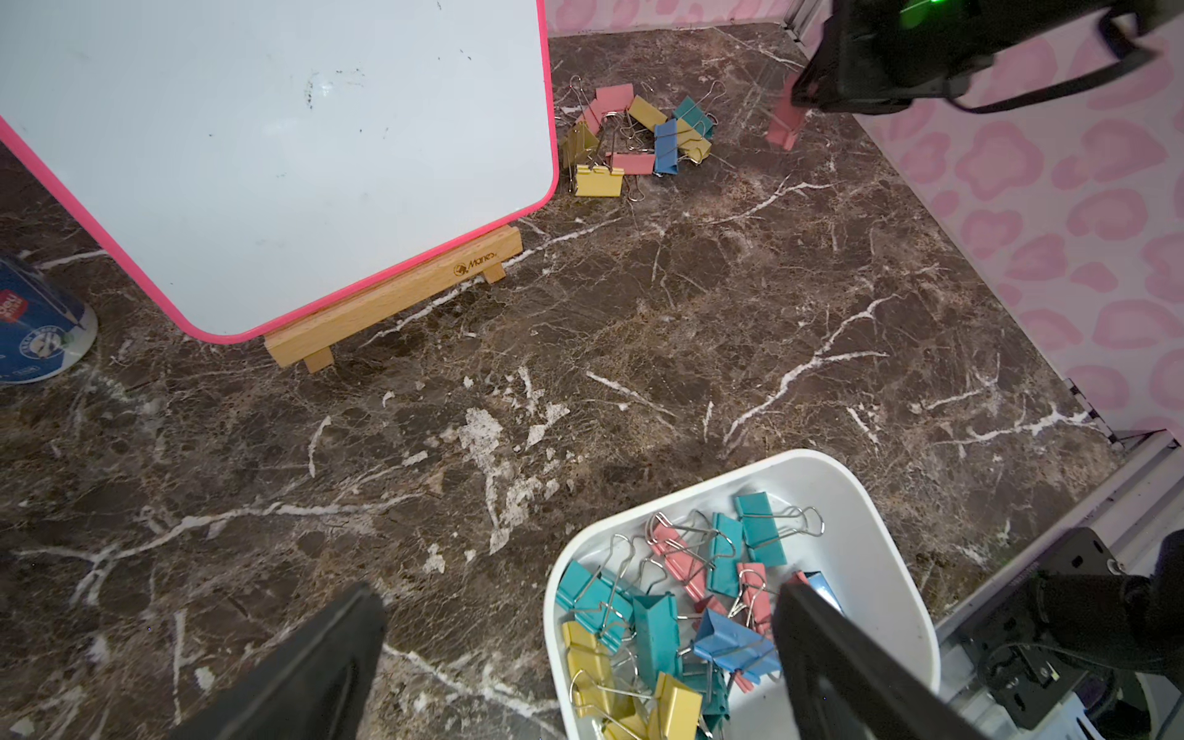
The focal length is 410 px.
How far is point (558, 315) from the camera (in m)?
0.377
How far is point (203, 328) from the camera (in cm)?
25.0
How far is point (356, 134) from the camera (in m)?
0.247
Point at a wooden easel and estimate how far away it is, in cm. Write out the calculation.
Location: (396, 300)
Endpoints: (275, 360), (521, 247)
Span in the image = √((521 - 275)² + (360 - 247)²) = 271 px
Real span ≈ 18.6 cm
Depth = focal length × real span / span in the image = 410 × 18.6 / 271 = 28.1 cm
